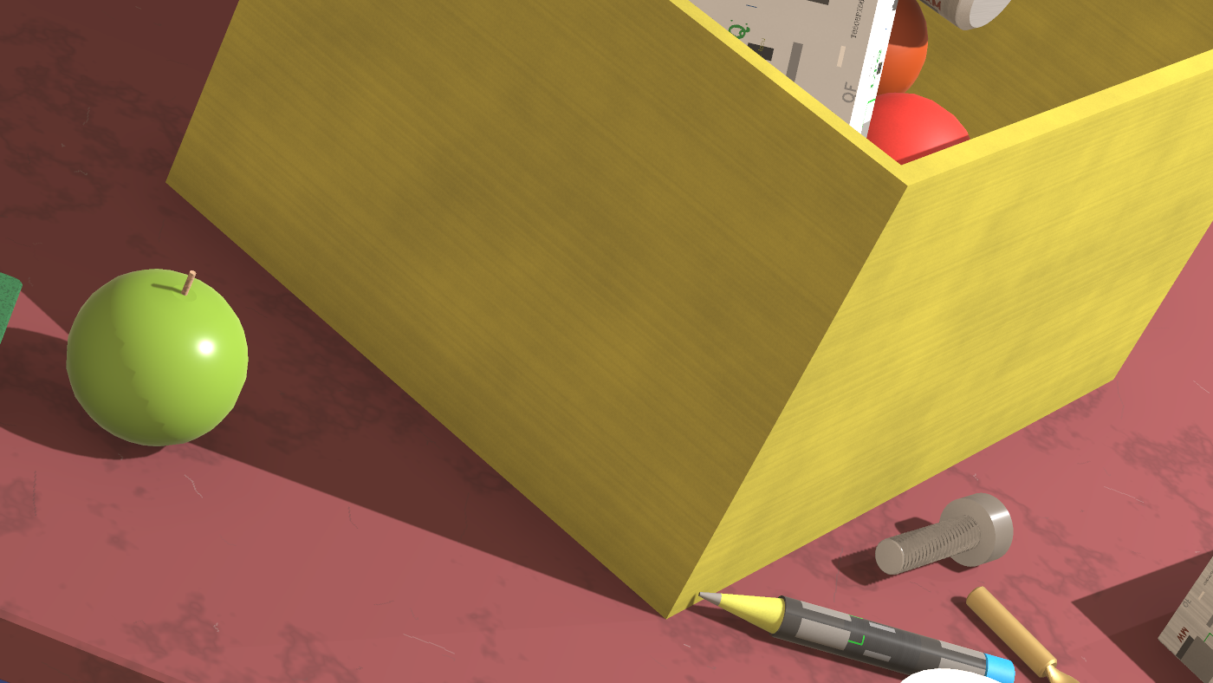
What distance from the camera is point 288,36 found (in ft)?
4.286

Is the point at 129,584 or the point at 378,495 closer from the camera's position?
the point at 129,584

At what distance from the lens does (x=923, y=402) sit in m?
1.344

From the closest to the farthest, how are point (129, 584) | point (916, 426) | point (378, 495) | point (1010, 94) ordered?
point (129, 584), point (378, 495), point (916, 426), point (1010, 94)

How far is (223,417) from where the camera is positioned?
1.204 meters

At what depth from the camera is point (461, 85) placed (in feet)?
4.132

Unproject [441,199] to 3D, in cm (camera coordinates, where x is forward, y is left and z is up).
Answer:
(127.9, 6.7, 5.8)

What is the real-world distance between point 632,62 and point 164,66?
0.318 metres

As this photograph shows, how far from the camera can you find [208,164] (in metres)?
1.350

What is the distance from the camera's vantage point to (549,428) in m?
1.274

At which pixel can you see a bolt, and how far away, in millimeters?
[955,536], 1359 millimeters

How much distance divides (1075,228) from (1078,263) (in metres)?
0.041

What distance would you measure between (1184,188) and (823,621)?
12.09 inches

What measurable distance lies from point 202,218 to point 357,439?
14.4 centimetres

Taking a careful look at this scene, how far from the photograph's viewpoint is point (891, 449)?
1.353 m

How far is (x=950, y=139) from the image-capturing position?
1.424 metres

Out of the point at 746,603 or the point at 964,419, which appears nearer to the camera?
the point at 746,603

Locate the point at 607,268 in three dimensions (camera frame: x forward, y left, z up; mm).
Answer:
(1238, -1, 29)
